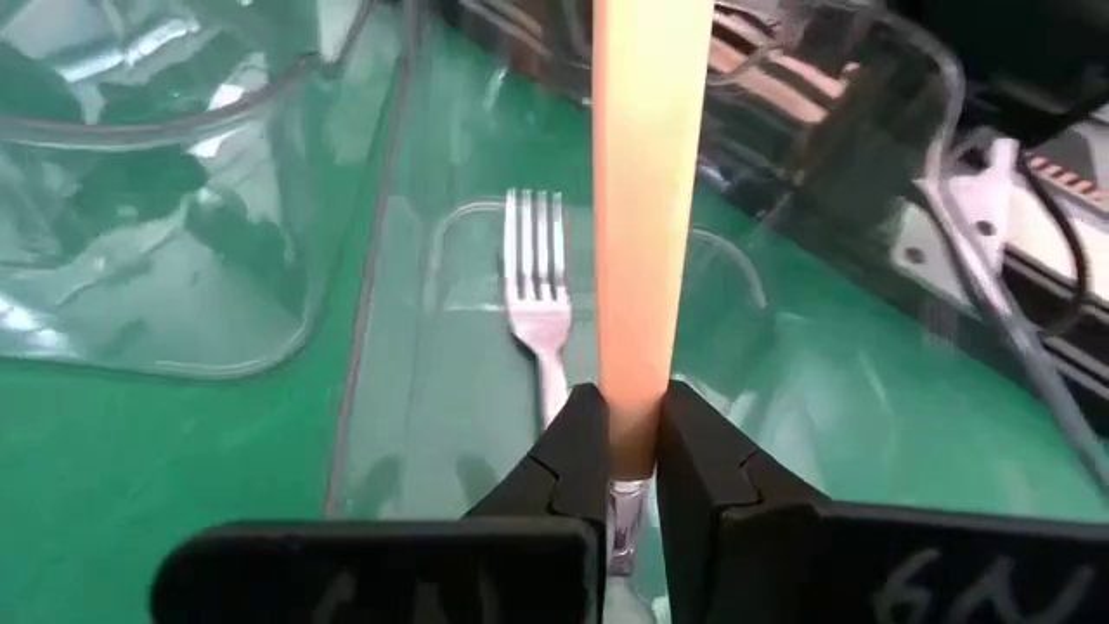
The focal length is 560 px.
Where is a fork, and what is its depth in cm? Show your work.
Location: (538, 295)
Opposite edges: (506, 310), (571, 305)
Span in pixels = √((571 − 506)² + (310 − 305)²) = 65 px
Actual span ≈ 2.6 cm
Distance = focal length × actual span ÷ span in pixels = 560 × 2.6 ÷ 65 = 22.4 cm
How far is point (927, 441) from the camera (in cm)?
23.8
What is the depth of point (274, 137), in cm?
23.9
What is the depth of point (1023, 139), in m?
0.201
